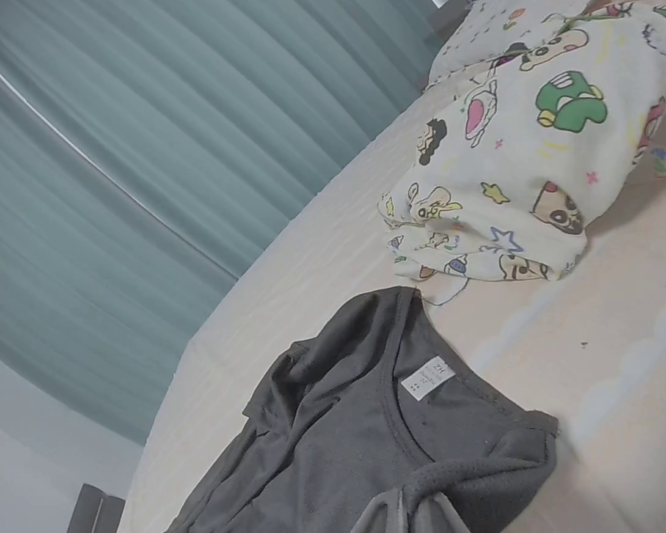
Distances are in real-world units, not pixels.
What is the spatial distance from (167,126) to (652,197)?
5.727 feet

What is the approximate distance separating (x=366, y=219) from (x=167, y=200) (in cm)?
136.2

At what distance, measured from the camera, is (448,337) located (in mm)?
215

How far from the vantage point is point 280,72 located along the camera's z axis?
1.416 meters

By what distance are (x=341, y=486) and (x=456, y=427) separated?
0.092 metres

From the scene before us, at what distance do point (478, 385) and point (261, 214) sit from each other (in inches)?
61.93

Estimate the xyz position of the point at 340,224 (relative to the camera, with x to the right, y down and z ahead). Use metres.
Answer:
(0.013, -0.085, 0.659)

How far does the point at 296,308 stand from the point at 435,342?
1.085 feet

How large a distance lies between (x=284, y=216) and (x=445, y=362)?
5.014 ft

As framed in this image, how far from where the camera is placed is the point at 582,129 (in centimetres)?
14.1

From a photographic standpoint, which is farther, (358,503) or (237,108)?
(237,108)

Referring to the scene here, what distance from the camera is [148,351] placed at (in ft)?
6.066

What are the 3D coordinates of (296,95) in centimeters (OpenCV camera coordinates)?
(-19.4, -80.3, 146.1)

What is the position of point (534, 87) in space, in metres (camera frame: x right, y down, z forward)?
(0.124, -0.125, 0.173)

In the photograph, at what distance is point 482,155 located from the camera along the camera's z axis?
203 millimetres

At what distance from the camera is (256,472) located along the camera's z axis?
27.4 centimetres

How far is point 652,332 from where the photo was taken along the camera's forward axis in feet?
0.337

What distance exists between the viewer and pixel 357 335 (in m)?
0.271

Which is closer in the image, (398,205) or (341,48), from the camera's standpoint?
(398,205)

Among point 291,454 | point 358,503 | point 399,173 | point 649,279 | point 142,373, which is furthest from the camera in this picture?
point 142,373

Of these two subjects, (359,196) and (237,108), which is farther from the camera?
(237,108)

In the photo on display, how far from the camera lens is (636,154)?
130 mm

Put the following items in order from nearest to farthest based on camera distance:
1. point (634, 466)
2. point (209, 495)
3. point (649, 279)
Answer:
point (634, 466) < point (649, 279) < point (209, 495)
